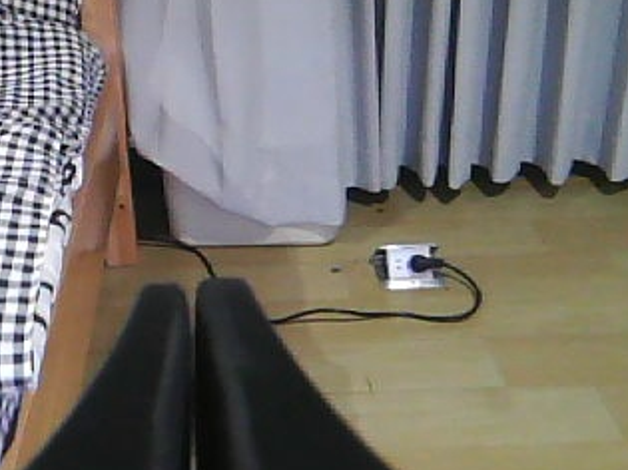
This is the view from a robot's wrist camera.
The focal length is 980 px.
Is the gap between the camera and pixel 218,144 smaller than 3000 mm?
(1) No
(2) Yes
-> 2
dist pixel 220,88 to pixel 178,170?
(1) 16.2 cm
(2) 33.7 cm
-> 1
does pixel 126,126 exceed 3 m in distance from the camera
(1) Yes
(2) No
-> 2
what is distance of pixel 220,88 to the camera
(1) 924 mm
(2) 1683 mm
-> 2
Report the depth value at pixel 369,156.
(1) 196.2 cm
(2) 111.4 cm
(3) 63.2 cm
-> 1
